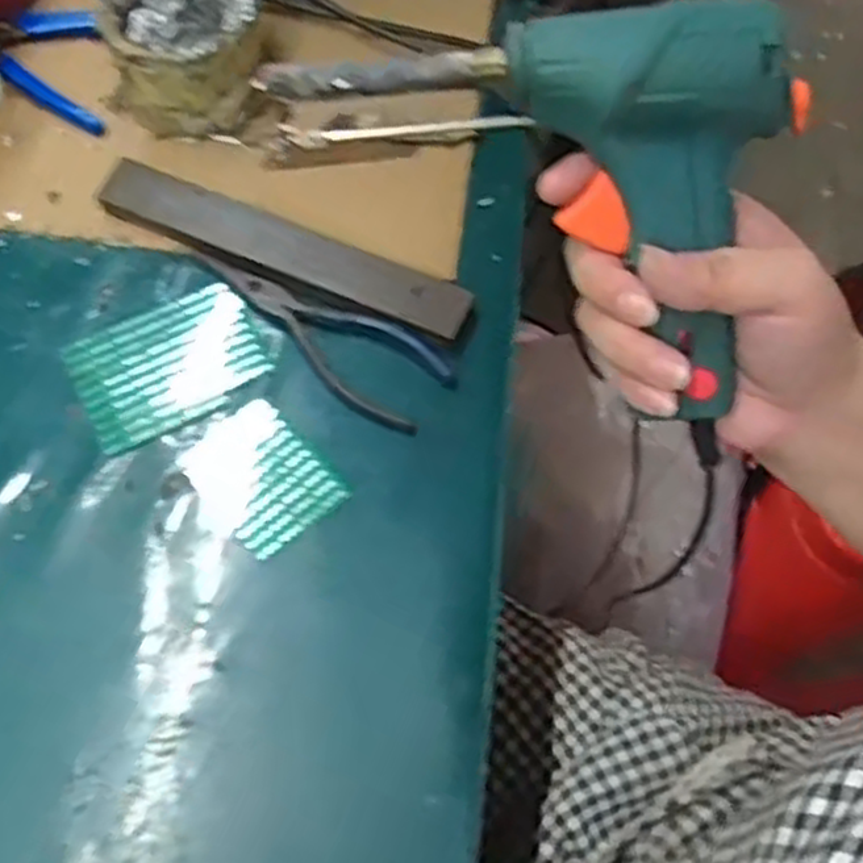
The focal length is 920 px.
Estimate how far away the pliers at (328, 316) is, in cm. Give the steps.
Edge pixels: (209, 256), (444, 383)
Physical size across the line of sight ≈ 13.7 cm
Apparent size = √((444 − 209)² + (383 − 256)²) = 267 px
Depth = focal length × physical size ÷ apparent size = 920 × 13.7 ÷ 267 = 47.2 cm
